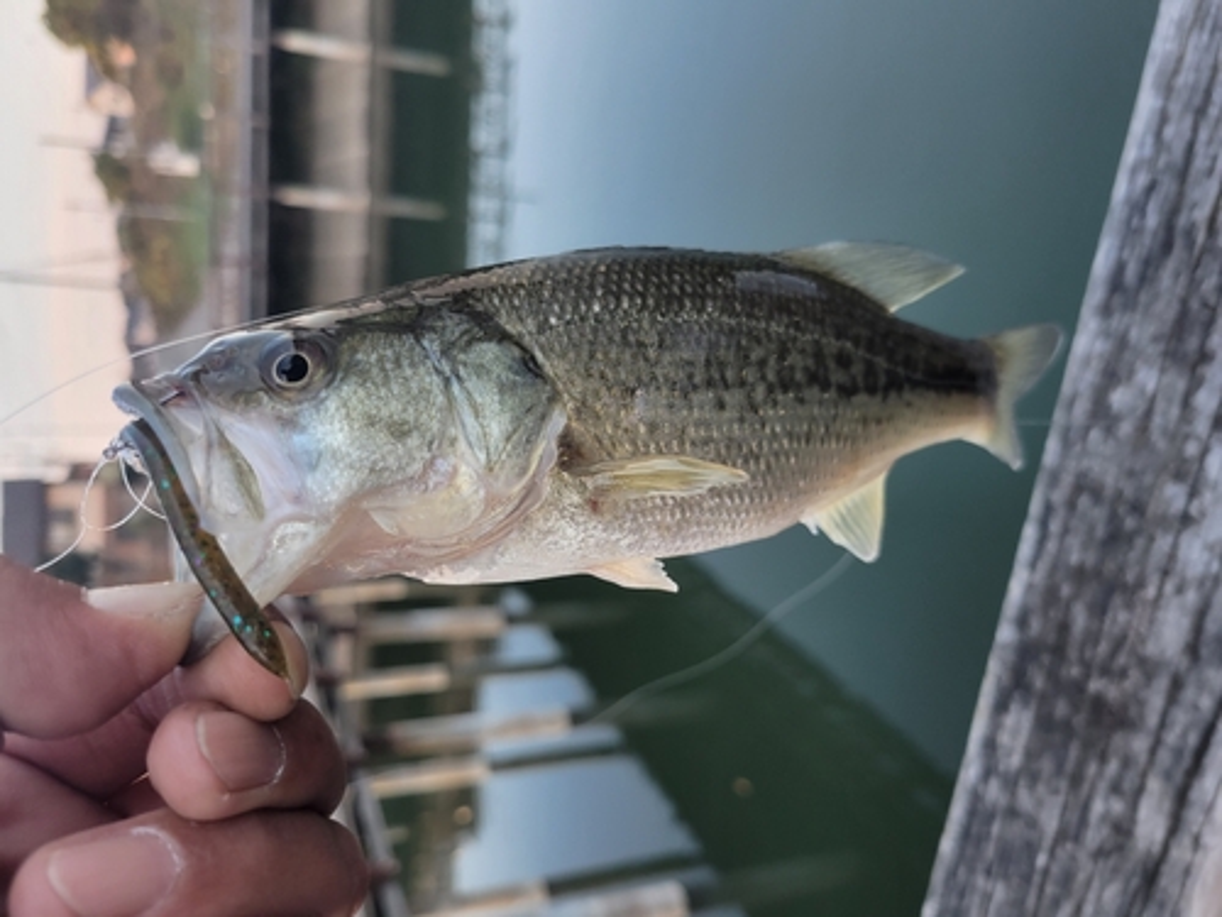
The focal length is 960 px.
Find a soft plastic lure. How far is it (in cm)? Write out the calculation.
Location: (206, 553)
Opposite edges: (128, 424), (284, 678)
Span in the image = √((284 - 128)² + (678 - 424)²) = 298 px
Real span ≈ 6.8 cm
Depth = focal length · real span / span in the image = 960 · 6.8 / 298 = 21.9 cm
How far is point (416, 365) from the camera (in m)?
0.266
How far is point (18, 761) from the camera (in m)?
0.267
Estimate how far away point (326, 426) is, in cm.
25.1
